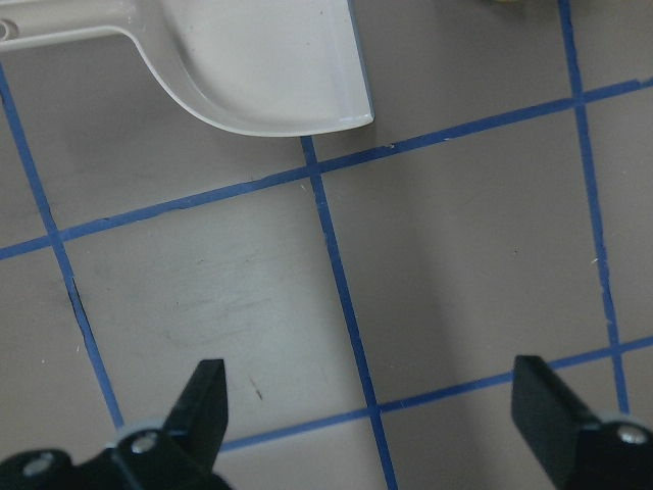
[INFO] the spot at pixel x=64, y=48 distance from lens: 0.425 meters
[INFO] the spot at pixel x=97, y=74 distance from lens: 0.431 meters
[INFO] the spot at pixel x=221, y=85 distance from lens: 0.432 meters
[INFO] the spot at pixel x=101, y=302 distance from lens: 0.468 meters
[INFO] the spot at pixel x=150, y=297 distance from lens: 0.469 meters
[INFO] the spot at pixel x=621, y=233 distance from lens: 0.485 meters
